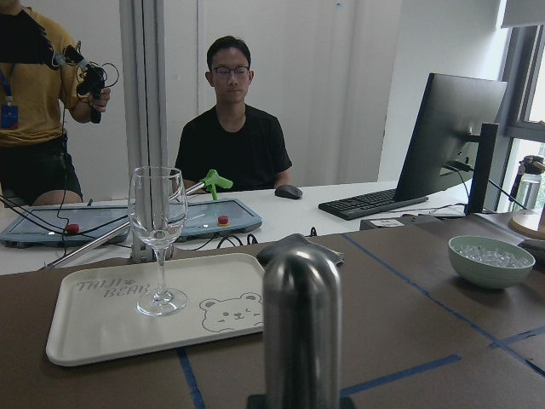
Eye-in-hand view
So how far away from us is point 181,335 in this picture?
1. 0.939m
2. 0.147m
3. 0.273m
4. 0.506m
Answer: 4
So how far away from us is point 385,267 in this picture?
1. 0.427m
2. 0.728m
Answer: 2
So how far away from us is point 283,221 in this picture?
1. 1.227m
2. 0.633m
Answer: 1
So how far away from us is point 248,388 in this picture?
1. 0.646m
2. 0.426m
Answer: 2
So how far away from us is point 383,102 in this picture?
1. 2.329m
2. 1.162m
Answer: 1
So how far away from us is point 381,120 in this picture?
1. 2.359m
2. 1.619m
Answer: 1
